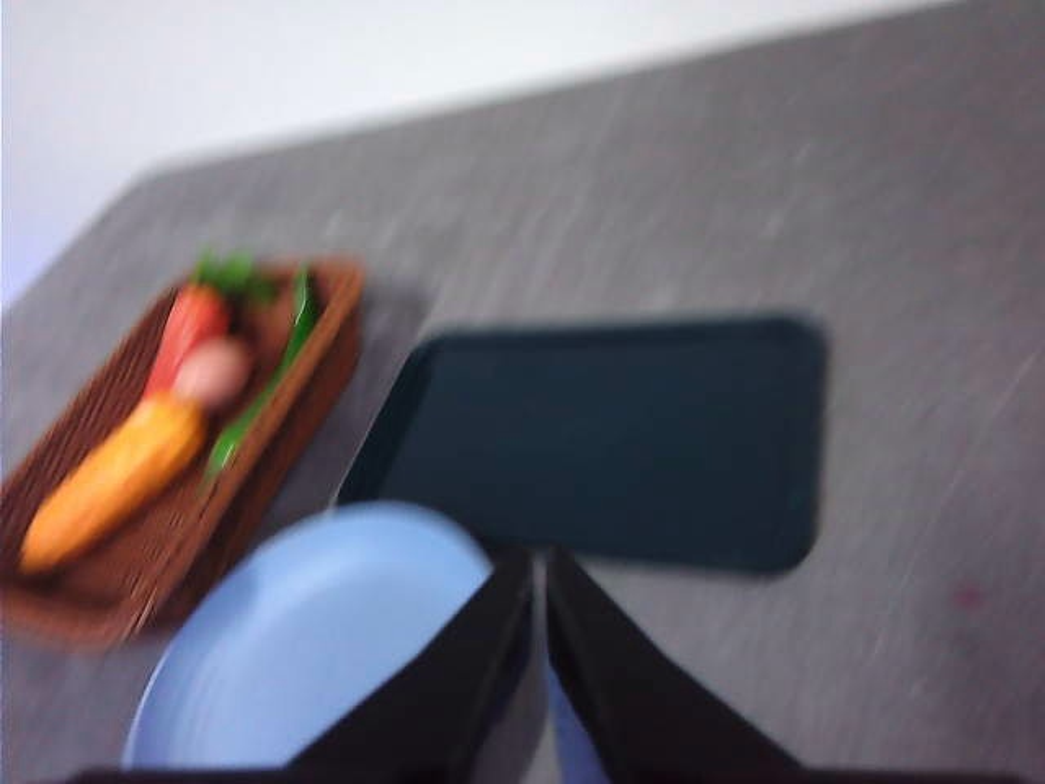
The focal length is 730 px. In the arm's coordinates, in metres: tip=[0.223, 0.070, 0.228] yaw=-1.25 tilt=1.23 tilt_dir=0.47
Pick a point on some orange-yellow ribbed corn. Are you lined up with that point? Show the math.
Orange-yellow ribbed corn: at (160, 436)
Where the gripper would land, going straight down: below the picture
Error right in the picture ≈ -0.313 m
Error up in the picture ≈ 0.255 m
Picture right, in the arm's axes = (cos(yaw), sin(yaw)) = (cos(-1.25), sin(-1.25)) = (0.315, -0.949)
Picture up, in the arm's axes = (-sin(yaw), cos(yaw)) = (0.949, 0.315)
Move = error right × picture right + error up × picture up = -0.313 × (0.315, -0.949) + 0.255 × (0.949, 0.315) = (0.143, 0.377) m
Goal = tip + move = (0.223, 0.070) + (0.143, 0.377) = (0.366, 0.447) m
Distance to move = √(0.143² + 0.377²) = 0.403 m
Lined up (within 0.02 m)? 0.403 ≥ 0.02, so no
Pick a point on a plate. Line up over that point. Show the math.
Plate: at (320, 616)
Where the gripper would land, going straight down: below the picture
Error right in the picture ≈ -0.204 m
Error up in the picture ≈ 0.137 m
Picture right, in the arm's axes = (cos(yaw), sin(yaw)) = (cos(-1.25), sin(-1.25)) = (0.315, -0.949)
Picture up, in the arm's axes = (-sin(yaw), cos(yaw)) = (0.949, 0.315)
Move = error right × picture right + error up × picture up = -0.204 × (0.315, -0.949) + 0.137 × (0.949, 0.315) = (0.066, 0.237) m
Goal = tip + move = (0.223, 0.070) + (0.066, 0.237) = (0.289, 0.307) m
Distance to move = √(0.066² + 0.237²) = 0.246 m
Lined up before moving (within 0.02 m)? 0.246 ≥ 0.02, so no
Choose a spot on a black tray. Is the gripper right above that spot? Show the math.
Black tray: at (662, 441)
Where the gripper would land, going straight down: below the picture
Error right in the picture ≈ -0.007 m
Error up in the picture ≈ 0.196 m
Picture right, in the arm's axes = (cos(yaw), sin(yaw)) = (cos(-1.25), sin(-1.25)) = (0.315, -0.949)
Picture up, in the arm's axes = (-sin(yaw), cos(yaw)) = (0.949, 0.315)
Move = error right × picture right + error up × picture up = -0.007 × (0.315, -0.949) + 0.196 × (0.949, 0.315) = (0.184, 0.068) m
Goal = tip + move = (0.223, 0.070) + (0.184, 0.068) = (0.407, 0.138) m
Distance to move = √(0.184² + 0.068²) = 0.196 m
Lined up (within 0.02 m)? 0.196 ≥ 0.02, so no
